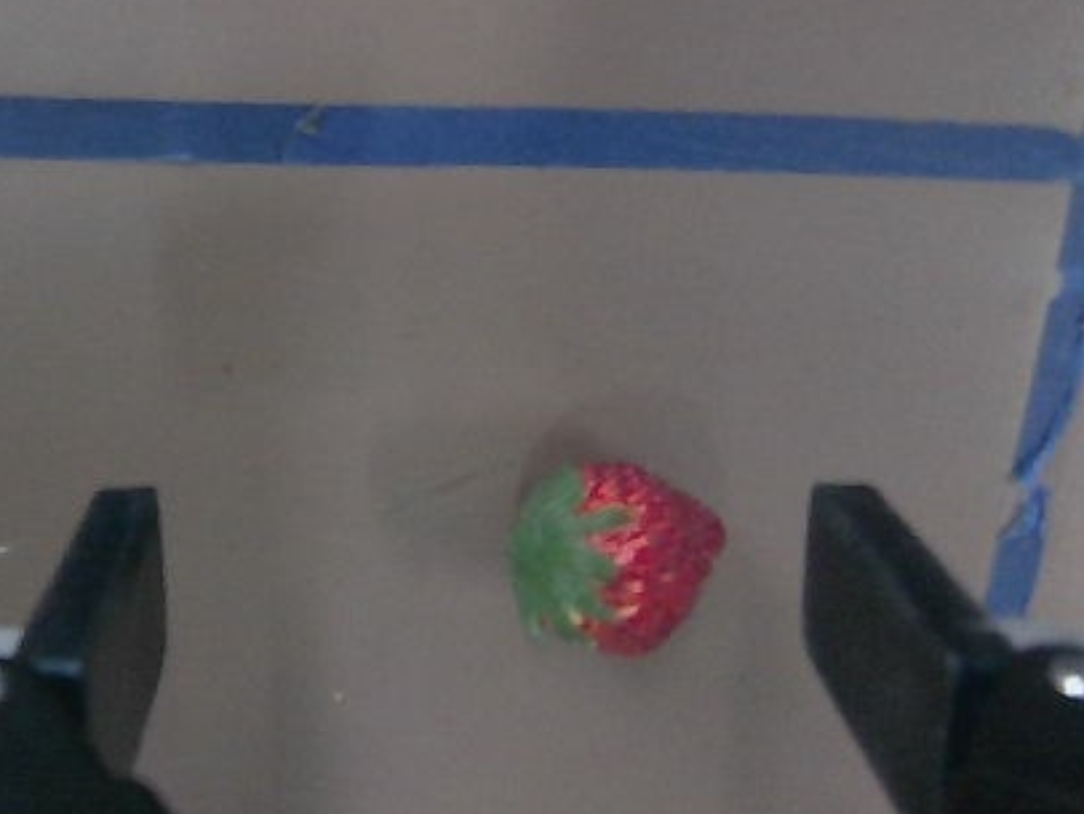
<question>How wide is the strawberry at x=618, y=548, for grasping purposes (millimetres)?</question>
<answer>~31 mm</answer>
